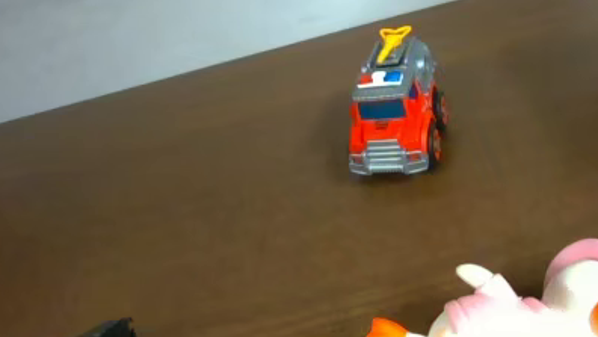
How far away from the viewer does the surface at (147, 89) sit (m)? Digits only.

0.633

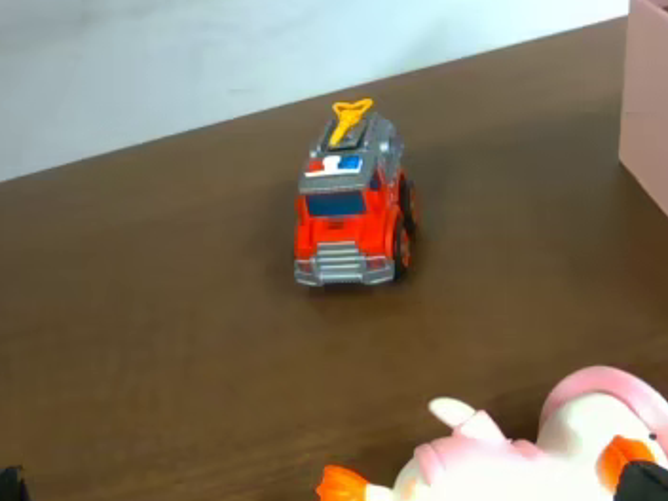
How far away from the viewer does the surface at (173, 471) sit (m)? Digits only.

0.280

